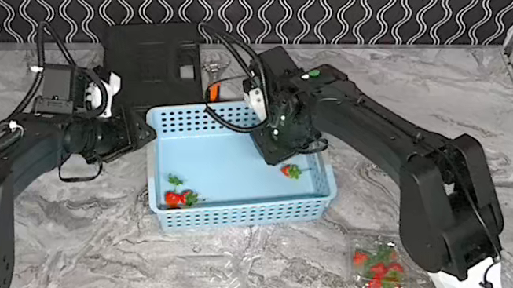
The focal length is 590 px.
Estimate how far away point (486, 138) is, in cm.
108.3
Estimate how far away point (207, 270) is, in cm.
91.4
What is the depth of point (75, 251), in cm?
94.4
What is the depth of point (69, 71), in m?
0.804
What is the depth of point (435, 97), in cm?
115.3
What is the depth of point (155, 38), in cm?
113.8
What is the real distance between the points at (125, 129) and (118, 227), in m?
0.198
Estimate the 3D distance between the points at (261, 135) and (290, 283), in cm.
23.4
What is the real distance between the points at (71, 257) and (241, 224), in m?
0.279
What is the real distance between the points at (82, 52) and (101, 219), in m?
0.397
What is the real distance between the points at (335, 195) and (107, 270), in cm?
37.6
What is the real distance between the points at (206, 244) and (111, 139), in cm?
23.7
